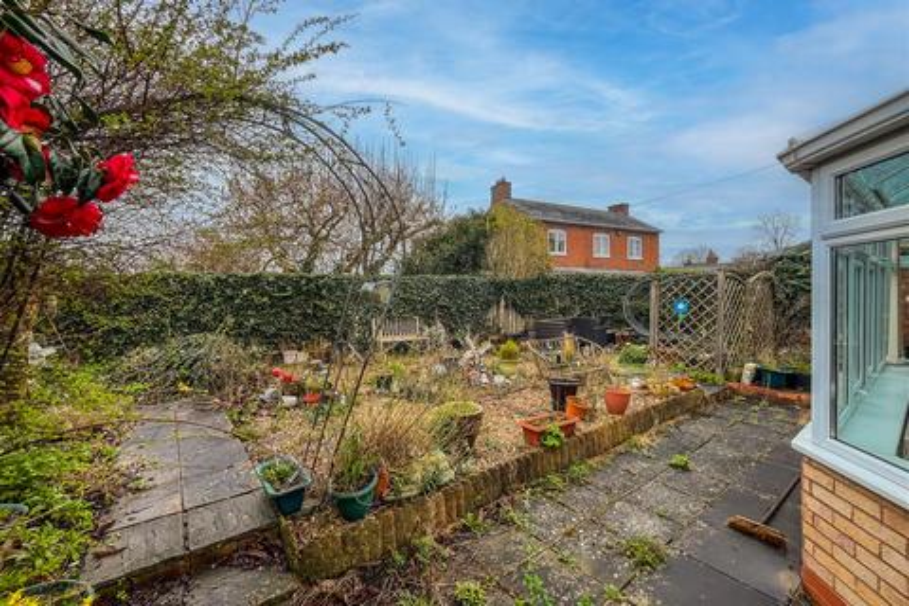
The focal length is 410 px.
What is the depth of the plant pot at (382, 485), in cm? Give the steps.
Endpoints: (384, 467), (382, 500)
True size ≈ 22.4 cm
Size in pixels = √((384 - 382)² + (500 - 467)²) = 33 px
Depth = focal length × true size / size in pixels = 410 × 22.4 / 33 = 278.3 cm
